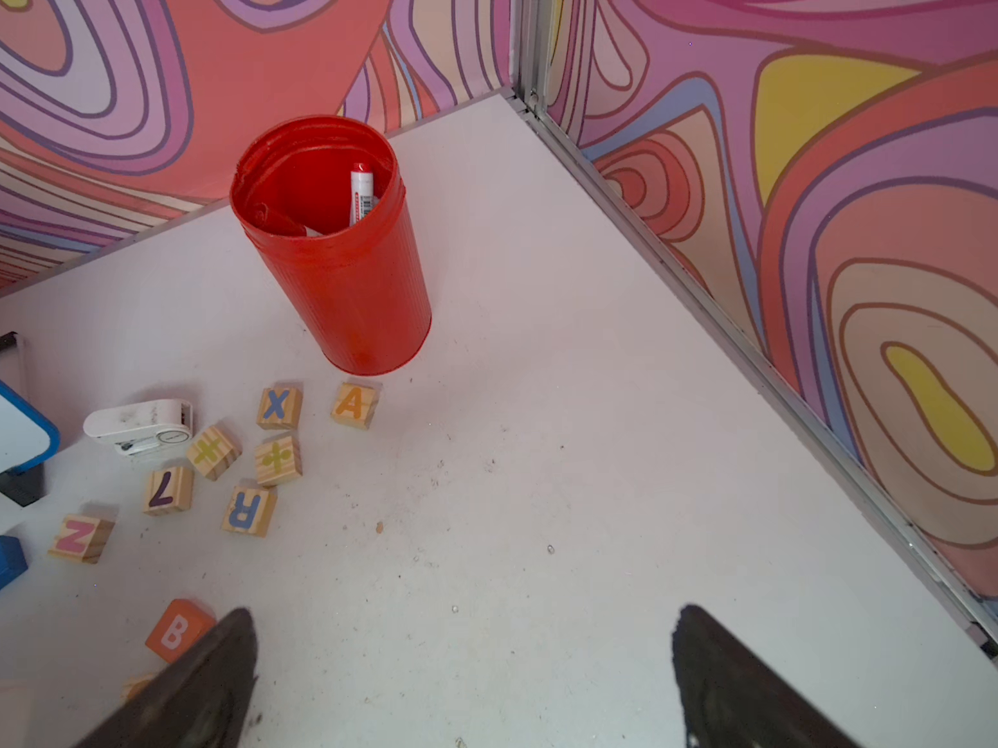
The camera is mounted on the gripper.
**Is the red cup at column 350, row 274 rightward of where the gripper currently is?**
No.

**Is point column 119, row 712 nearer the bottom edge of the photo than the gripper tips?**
Yes.

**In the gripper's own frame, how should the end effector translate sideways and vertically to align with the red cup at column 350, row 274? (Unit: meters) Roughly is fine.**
Left 0.08 m, up 0.02 m.

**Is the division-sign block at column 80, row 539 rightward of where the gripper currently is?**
No.

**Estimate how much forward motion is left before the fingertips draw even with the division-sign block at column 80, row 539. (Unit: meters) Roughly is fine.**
0.18 m.

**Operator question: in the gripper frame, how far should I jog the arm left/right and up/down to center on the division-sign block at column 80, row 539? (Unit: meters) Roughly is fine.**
Left 0.29 m, down 0.15 m.

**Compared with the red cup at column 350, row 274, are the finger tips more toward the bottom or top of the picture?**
Bottom.

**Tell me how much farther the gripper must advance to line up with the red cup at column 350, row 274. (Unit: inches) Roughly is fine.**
9 in.

